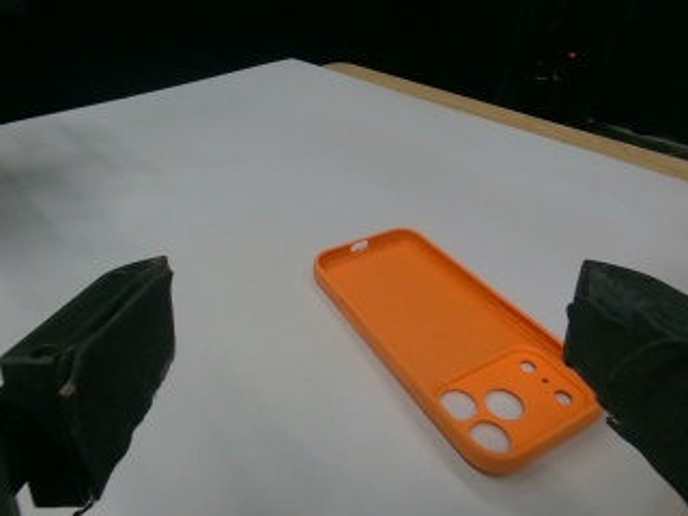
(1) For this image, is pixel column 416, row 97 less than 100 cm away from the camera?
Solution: yes
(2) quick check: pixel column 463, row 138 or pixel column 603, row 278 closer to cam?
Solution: The nearer one is pixel column 603, row 278.
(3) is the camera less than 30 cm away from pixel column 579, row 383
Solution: yes
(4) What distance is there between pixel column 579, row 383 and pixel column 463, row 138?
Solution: 28.5 cm or so.
